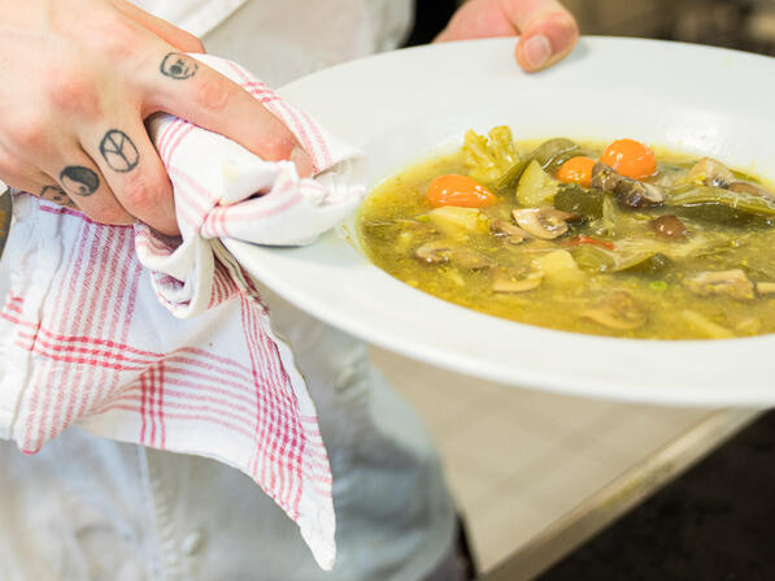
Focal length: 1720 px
Query: Please compare the surface at (91, 152) and the surface at (569, 98) and say which is nearer to the camera.
Result: The surface at (91, 152)
Query: Compute the depth of the dish towel at (166, 316) in camera coordinates. Give it in cm.
Result: About 56.0 cm
Query: What is the Euclidean distance between the surface at (60, 234) and the dish towel at (166, 316)? Give it in cm.
Result: About 4.4 cm
